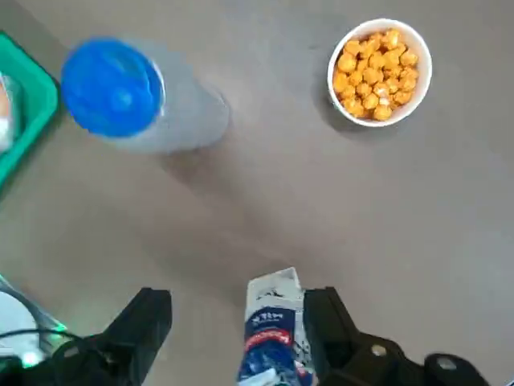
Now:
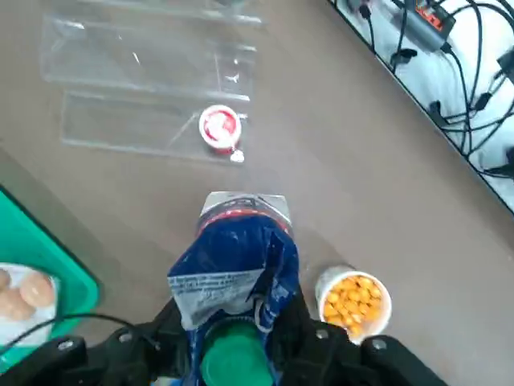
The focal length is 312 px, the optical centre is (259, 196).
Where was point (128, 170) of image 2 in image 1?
out of view
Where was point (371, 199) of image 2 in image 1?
out of view
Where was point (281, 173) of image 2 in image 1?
out of view
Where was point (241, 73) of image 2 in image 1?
out of view
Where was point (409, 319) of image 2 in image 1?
[459, 122]
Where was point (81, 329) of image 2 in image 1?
[49, 145]
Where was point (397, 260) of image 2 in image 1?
[442, 35]
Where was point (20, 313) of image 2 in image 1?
out of view
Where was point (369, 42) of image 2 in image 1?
out of view
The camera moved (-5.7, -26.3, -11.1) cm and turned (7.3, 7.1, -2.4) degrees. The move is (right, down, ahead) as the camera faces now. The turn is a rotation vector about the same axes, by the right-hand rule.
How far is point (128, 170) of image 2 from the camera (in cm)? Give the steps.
In image 1: out of view, so can't triangulate
Estimated depth ≈ 52.1 cm
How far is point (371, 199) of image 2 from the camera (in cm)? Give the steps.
In image 1: out of view, so can't triangulate
Estimated depth ≈ 55.3 cm
